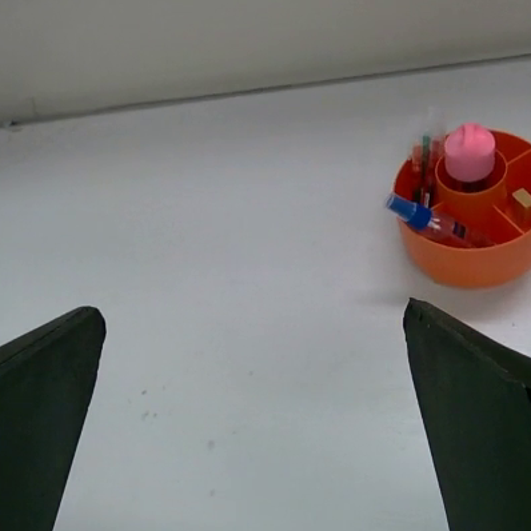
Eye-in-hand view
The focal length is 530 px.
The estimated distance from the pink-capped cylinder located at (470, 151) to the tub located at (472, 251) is 88 millimeters.
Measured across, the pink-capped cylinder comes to 41 millimeters.
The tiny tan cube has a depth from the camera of 488 millimeters.
